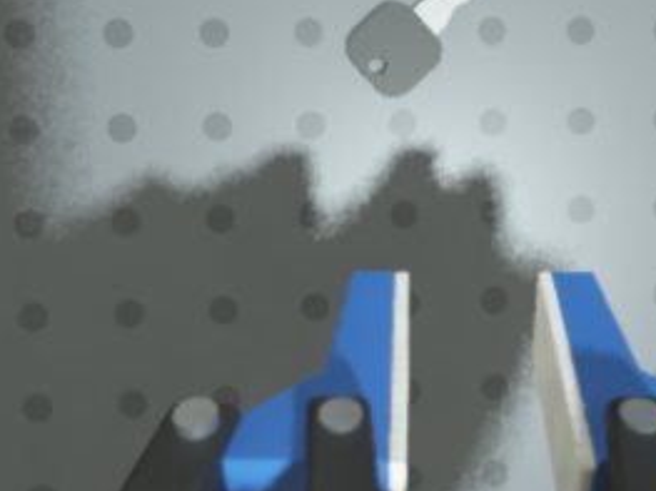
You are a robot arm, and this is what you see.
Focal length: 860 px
* **the key at pixel (417, 26) camera range:** 0.194 m
* **point (372, 228) depth value:** 0.204 m
* **distance from camera to point (28, 16):** 0.197 m
* **point (138, 412) range from camera:** 0.210 m
* **lens-to-point (480, 43) distance:** 0.198 m
